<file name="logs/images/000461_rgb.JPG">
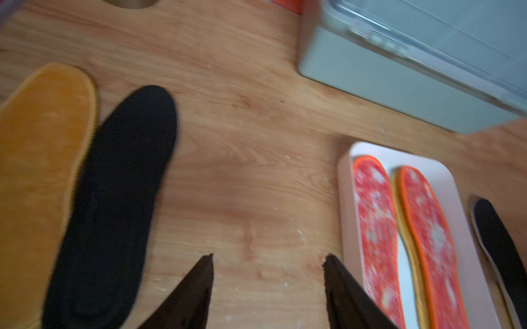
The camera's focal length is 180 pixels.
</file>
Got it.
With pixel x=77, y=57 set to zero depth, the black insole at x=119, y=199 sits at -1.7 inches.
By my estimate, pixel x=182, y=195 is 8.0 inches from the camera.
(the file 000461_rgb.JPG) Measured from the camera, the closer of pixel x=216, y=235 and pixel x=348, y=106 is pixel x=216, y=235.
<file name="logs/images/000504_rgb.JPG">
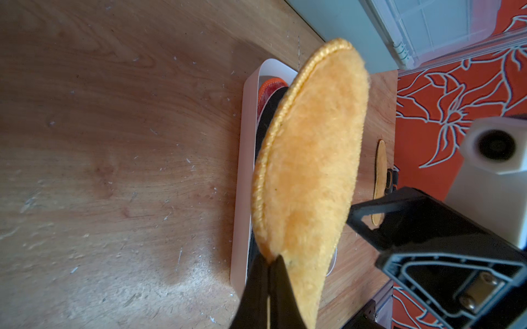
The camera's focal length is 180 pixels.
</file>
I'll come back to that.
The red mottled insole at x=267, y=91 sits 8.6 inches from the camera.
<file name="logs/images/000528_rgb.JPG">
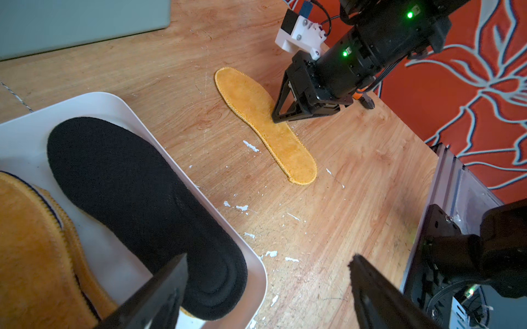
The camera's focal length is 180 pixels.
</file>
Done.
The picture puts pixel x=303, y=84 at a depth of 9.8 inches.
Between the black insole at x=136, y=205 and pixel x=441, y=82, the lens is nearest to the black insole at x=136, y=205.
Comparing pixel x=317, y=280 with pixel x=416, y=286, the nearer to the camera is pixel x=317, y=280.
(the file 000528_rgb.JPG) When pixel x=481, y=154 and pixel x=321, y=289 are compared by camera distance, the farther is pixel x=481, y=154.
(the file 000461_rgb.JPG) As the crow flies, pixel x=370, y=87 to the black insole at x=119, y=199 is 14.9 inches.
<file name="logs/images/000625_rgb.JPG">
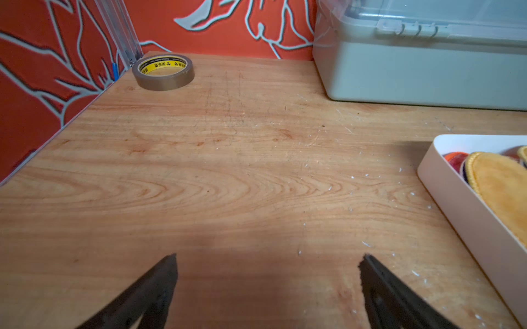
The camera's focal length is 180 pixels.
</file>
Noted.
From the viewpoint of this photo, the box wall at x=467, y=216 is 6.3 inches away.
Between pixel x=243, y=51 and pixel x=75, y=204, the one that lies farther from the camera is pixel x=243, y=51.
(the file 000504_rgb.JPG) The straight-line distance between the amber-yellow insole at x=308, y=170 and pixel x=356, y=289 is 20.6 inches.
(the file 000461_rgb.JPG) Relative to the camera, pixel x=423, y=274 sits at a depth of 9.2 inches.
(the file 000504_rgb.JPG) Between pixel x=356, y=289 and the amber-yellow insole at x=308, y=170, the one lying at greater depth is pixel x=356, y=289.
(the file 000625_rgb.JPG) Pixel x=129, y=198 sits 7.0 inches from the camera.
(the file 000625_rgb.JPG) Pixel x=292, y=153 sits 9.0 inches from the camera.
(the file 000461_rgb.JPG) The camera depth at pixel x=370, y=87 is 12.3 inches.
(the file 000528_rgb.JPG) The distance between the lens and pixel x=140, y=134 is 8.2 inches.
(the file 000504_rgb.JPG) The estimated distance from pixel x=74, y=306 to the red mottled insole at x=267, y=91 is 9.5 inches.
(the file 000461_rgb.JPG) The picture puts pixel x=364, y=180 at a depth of 9.8 inches.
